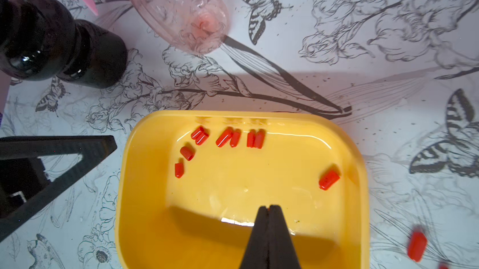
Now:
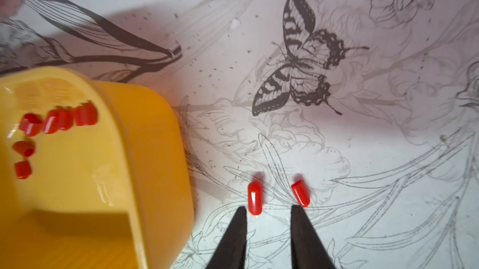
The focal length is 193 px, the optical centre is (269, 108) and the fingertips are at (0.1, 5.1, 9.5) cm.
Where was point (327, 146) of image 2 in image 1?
[477, 213]
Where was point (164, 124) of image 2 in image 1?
[354, 163]
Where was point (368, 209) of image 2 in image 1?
out of view
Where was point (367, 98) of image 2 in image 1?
out of view
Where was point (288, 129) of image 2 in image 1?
[441, 191]
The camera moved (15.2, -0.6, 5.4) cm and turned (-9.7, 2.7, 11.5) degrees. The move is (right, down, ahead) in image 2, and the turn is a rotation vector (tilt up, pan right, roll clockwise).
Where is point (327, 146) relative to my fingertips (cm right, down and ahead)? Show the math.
In image 1: (477, 213)
Lens distortion: small
With the camera's turn undone = (477, 213) rotated by (9.7, -2.7, -11.5) degrees = (460, 133)
Disparity in x = 460 − 327 = 133 px
Pixels from centre = 460 − 269 = 191 px
Depth = (focal length × move right − pixels from centre × move ahead) / disparity = (193 × 15.2 − 191 × 5.4) / 133 = (2933.6 − 1031.4) / 133 = 1902.2 / 133 = 14.3 cm
Right of the camera = (x − centre x) × depth / focal length = (327 − 269) × 14.3 / 193 = 4.3 cm
Down from the camera = (y − centre y) × depth / focal length = (146 − 108) × 14.3 / 193 = 2.8 cm
From the fingertips = (right, down, depth) − fingertips = (4.3, 2.8, 14.3) − (0.1, 5.1, 9.5) = (4.2, -2.3, 4.8) cm
Between the fingers? no
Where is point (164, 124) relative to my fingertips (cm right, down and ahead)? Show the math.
In image 1: (354, 163)
Lens distortion: small
With the camera's turn undone = (354, 163) rotated by (9.7, -2.7, -11.5) degrees = (347, 112)
Disparity in x = 347 − 164 = 183 px
Pixels from centre = 347 − 269 = 78 px
Depth = (focal length × move right − pixels from centre × move ahead) / disparity = (193 × 15.2 − 78 × 5.4) / 183 = (2933.6 − 421.2) / 183 = 2512.4 / 183 = 13.7 cm
Right of the camera = (x − centre x) × depth / focal length = (164 − 269) × 13.7 / 193 = -7.5 cm
Down from the camera = (y − centre y) × depth / focal length = (124 − 108) × 13.7 / 193 = 1.1 cm
From the fingertips = (right, down, depth) − fingertips = (-7.5, 1.1, 13.7) − (0.1, 5.1, 9.5) = (-7.6, -4.0, 4.2) cm
Between the fingers? no
